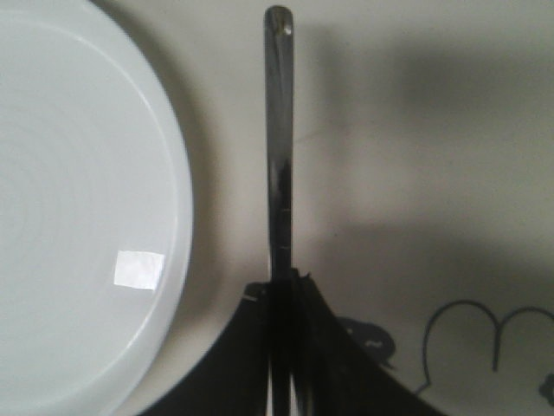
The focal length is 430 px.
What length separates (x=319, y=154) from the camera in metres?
0.16

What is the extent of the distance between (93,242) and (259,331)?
4.10 inches

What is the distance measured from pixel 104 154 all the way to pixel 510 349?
0.538ft

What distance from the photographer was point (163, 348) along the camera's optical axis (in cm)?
16.5

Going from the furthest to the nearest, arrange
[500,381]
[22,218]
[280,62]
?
[22,218] > [500,381] > [280,62]

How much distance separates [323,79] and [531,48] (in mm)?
73

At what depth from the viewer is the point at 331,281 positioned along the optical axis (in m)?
0.16

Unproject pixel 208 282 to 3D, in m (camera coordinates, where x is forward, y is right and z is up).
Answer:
(0.161, -0.025, -0.032)

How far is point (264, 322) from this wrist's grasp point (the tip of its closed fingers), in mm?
27

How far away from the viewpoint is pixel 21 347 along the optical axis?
0.17 meters

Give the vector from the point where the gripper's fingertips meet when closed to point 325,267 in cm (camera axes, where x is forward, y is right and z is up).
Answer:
(4.1, 1.6, 0.6)

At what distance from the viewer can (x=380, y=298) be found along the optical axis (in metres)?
0.16

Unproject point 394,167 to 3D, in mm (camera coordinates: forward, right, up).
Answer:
(156, 44, 11)

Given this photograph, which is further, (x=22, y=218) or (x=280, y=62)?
(x=22, y=218)

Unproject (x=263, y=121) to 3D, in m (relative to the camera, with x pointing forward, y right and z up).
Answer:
(0.159, -0.004, 0.028)

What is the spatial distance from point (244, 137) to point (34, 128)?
0.09 meters

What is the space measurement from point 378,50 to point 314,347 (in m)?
0.12

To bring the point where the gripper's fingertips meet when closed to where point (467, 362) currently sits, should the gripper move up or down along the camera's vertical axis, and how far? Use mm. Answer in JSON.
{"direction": "down", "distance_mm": 26}

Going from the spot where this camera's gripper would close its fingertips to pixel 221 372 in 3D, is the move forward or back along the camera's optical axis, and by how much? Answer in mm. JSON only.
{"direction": "back", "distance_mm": 43}

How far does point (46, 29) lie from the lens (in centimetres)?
16.1

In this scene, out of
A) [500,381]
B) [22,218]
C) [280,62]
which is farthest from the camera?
[22,218]

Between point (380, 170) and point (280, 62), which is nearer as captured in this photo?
point (280, 62)

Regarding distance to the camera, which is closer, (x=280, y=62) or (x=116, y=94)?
(x=280, y=62)

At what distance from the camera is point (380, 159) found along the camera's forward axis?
156 mm

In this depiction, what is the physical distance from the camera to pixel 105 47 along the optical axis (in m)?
0.15

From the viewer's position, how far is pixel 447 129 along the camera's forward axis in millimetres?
154

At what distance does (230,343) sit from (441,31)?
0.13m
